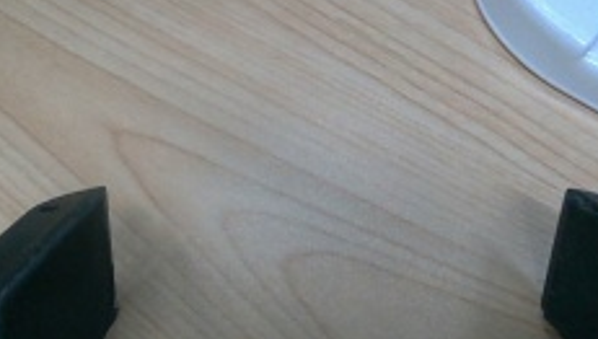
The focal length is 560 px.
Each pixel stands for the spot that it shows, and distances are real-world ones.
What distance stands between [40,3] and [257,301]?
93 millimetres

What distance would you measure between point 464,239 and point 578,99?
45 mm

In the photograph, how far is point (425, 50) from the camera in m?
0.133

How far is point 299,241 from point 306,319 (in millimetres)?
15

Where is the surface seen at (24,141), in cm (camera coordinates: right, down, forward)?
(-5.8, -0.6, 11.7)

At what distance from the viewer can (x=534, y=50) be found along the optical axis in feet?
0.420

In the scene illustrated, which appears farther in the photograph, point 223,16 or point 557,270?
point 223,16

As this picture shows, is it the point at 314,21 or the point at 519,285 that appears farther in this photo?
the point at 314,21

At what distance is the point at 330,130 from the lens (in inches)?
4.75

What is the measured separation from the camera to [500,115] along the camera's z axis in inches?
4.89

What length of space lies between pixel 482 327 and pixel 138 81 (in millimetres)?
88

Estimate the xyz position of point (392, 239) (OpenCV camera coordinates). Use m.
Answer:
(0.018, 0.013, 0.108)

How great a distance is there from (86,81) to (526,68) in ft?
0.327

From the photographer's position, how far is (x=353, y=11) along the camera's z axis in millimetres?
139

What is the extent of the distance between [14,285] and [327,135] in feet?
0.243

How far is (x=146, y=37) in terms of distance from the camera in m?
0.133

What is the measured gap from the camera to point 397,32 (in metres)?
0.136

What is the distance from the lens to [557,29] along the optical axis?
12.3 centimetres

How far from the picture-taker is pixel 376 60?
0.131 metres

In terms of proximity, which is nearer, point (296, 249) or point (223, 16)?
point (296, 249)

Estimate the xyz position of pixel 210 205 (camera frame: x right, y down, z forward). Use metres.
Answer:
(-0.018, 0.007, 0.111)
